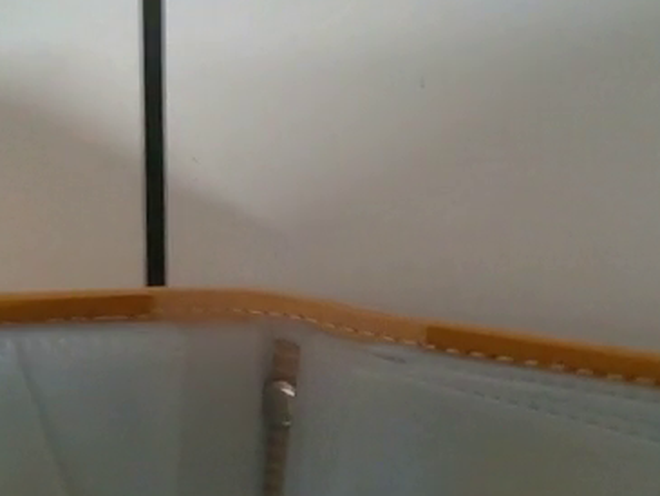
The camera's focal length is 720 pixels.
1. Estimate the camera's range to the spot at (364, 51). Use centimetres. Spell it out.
Ten centimetres.
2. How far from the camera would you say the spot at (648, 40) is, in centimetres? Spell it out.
Nine centimetres.
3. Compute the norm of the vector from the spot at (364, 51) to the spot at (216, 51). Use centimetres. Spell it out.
Two centimetres.
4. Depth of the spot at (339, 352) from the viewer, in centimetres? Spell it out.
Ten centimetres.
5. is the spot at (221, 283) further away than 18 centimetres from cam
No.
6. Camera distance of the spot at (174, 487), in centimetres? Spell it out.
Ten centimetres.
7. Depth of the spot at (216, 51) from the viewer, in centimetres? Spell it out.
Eleven centimetres.
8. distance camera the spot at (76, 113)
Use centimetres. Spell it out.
Eleven centimetres.
